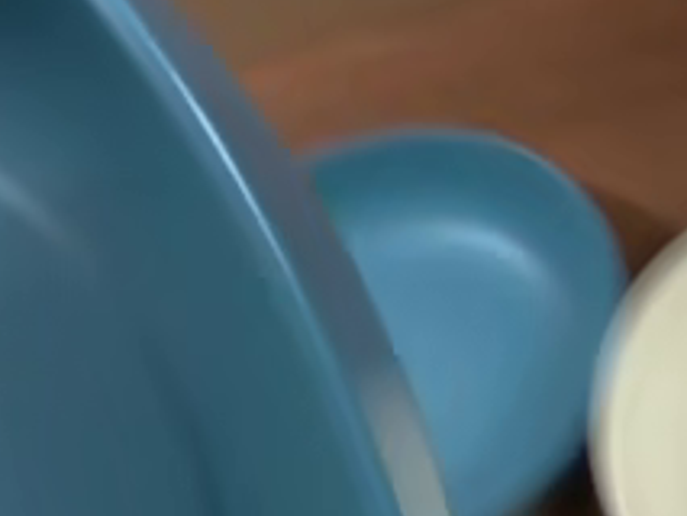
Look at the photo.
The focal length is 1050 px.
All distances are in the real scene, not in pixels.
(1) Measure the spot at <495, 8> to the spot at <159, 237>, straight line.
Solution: ~49.6cm
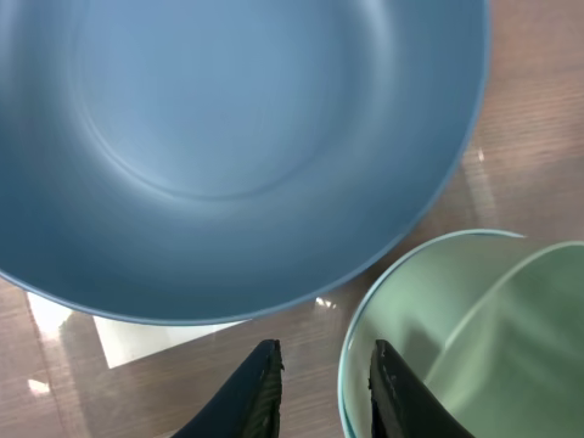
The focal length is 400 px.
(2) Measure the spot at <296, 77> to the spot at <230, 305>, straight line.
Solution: ~10.9cm
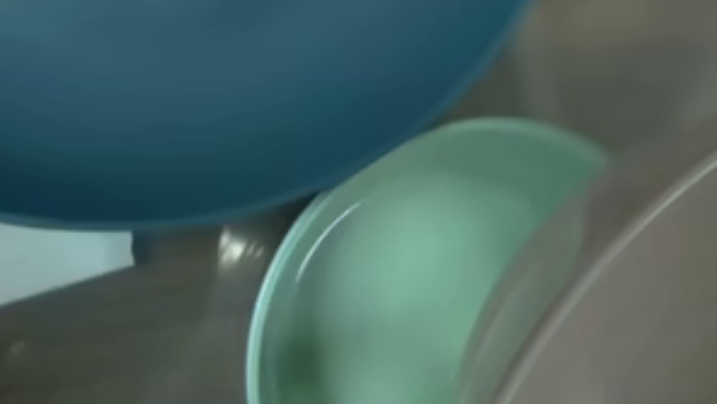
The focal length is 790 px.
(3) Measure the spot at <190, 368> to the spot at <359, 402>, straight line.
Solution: ~5.1cm
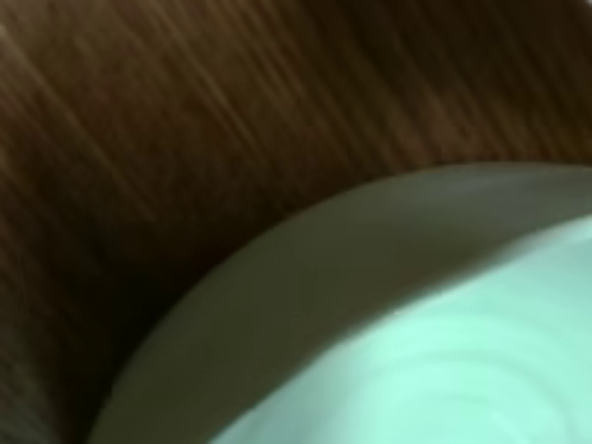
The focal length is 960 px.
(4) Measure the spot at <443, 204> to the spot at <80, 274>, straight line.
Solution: ~4.4cm
